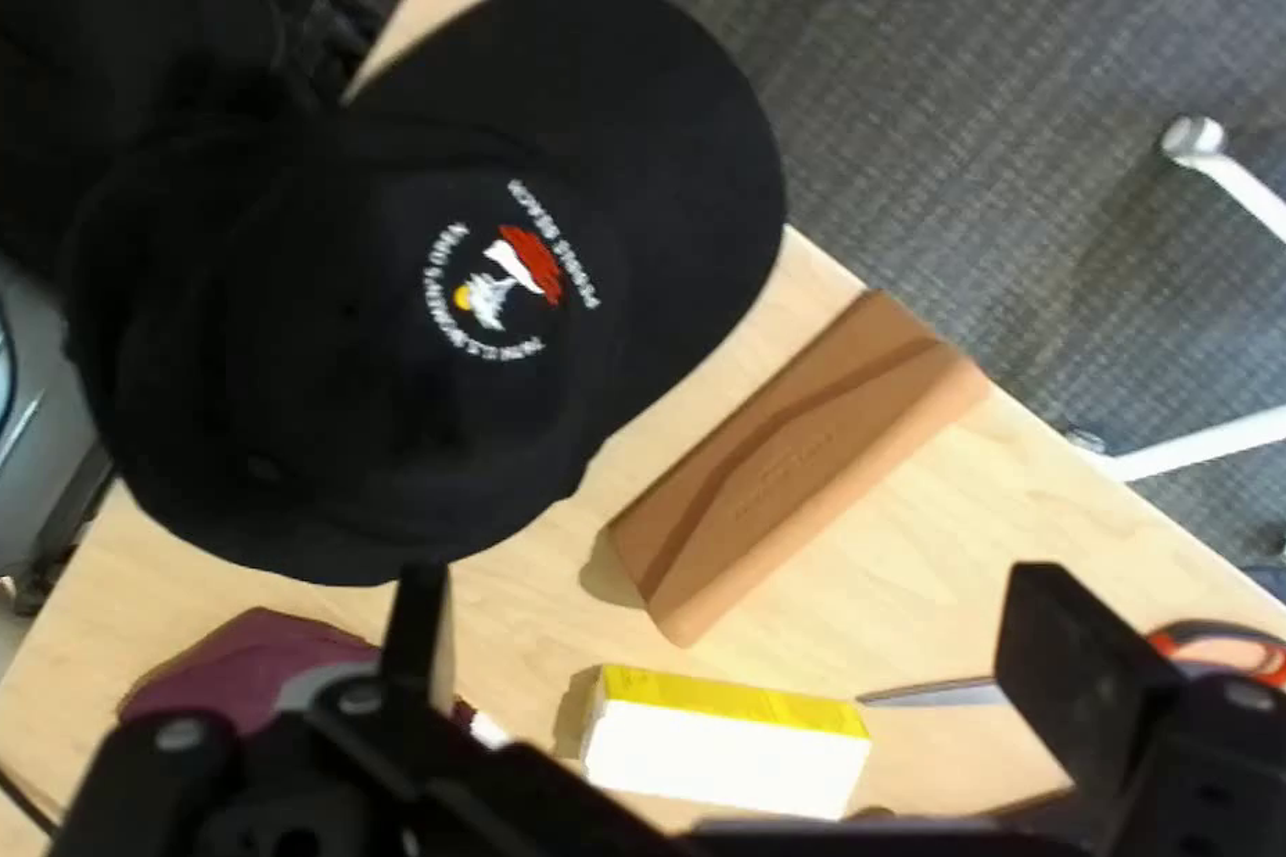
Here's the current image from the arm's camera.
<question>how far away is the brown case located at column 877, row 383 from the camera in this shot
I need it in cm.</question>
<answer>The brown case located at column 877, row 383 sits about 40.5 centimeters away.</answer>
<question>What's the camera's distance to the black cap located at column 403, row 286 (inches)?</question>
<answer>The depth is 13.5 inches.</answer>
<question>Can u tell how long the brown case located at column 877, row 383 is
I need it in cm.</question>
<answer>Approximately 15.8 centimeters.</answer>
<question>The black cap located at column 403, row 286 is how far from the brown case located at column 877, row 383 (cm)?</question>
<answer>~19.2 centimeters</answer>
